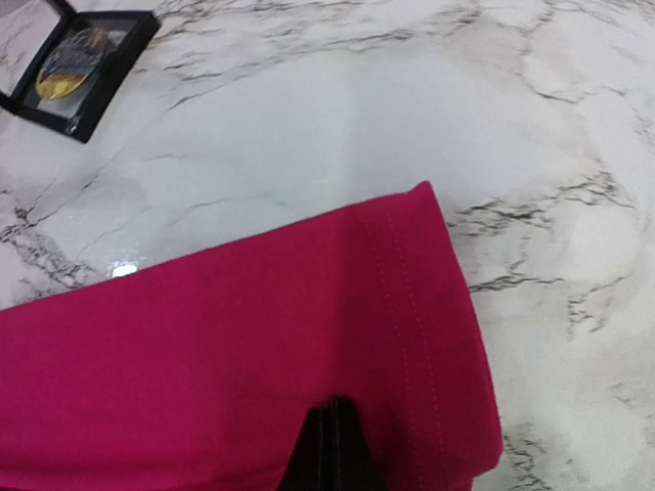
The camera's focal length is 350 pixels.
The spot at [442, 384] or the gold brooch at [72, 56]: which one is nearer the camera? spot at [442, 384]
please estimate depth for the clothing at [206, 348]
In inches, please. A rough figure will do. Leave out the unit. 4
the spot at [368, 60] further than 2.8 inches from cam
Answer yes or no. Yes.
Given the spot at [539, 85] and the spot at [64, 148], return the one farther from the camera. spot at [64, 148]
